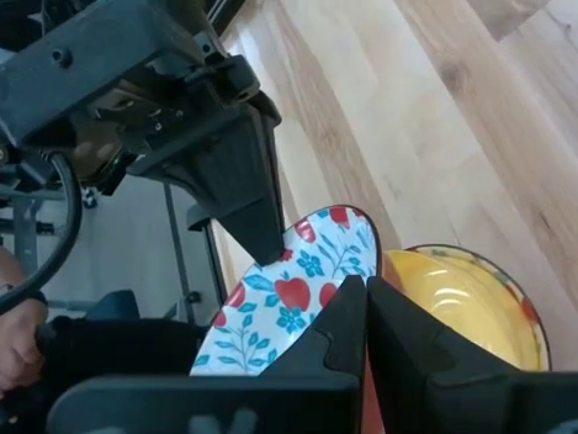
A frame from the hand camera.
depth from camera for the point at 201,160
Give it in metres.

0.178m

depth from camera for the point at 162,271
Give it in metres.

2.456m

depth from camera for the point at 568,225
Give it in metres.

0.219m

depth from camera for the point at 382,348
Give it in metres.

0.081m

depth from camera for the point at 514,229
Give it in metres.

0.242m

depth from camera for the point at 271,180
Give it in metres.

0.180m

